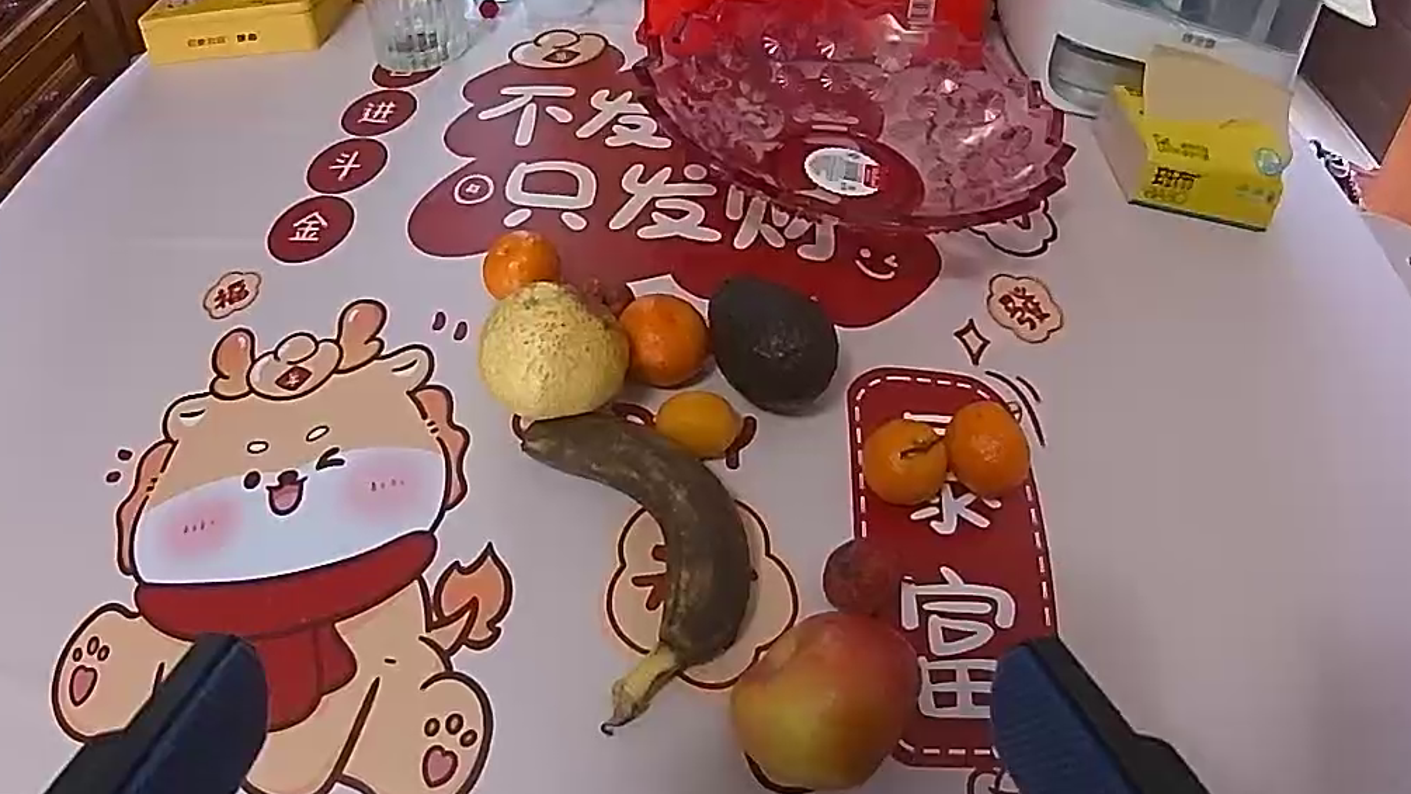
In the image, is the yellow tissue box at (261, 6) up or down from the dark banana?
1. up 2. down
1
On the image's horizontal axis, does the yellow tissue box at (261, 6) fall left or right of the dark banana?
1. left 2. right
1
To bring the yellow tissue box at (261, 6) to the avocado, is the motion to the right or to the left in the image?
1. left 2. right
2
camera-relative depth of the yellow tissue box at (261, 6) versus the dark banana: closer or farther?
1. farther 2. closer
1
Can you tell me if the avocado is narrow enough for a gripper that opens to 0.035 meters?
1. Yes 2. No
2
